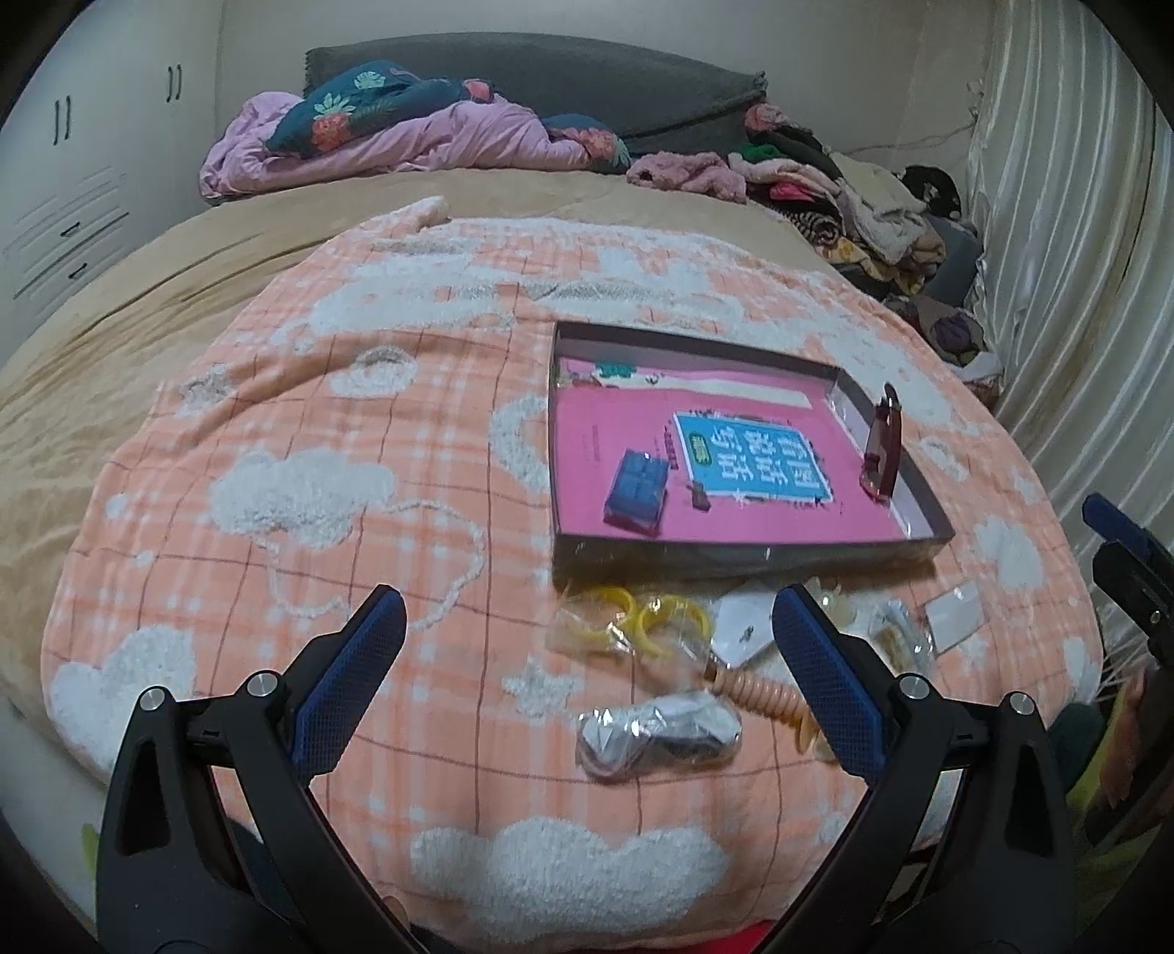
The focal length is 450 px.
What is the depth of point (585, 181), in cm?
116.1
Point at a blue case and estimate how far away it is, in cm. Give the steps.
Location: (635, 489)
Opposite edges: (612, 484), (664, 499)
Size in pixels = √((664 − 612)² + (499 − 484)²) = 54 px
True size ≈ 3.2 cm
Distance from the camera = focal length × true size / size in pixels = 450 × 3.2 / 54 = 26.7 cm
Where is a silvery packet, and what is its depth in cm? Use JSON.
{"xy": [657, 734], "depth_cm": 17.4}
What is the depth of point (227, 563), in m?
0.20
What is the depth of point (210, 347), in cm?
34.9
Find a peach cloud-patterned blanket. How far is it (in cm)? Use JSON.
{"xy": [309, 412], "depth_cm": 30.4}
